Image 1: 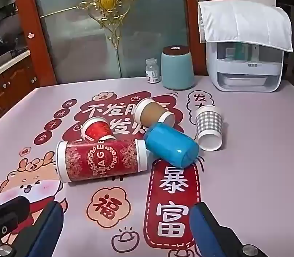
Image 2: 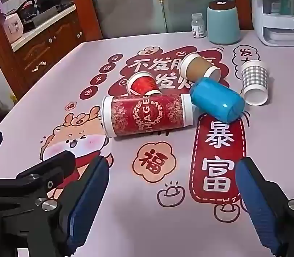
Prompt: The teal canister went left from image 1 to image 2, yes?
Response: no

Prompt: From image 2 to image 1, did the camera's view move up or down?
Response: up

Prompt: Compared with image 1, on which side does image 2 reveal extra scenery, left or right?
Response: left

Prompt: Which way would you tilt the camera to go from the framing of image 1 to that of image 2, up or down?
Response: down

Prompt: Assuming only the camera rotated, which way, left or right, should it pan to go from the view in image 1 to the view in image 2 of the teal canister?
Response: left

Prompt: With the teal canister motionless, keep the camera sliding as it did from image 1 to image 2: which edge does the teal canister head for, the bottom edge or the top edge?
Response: the top edge

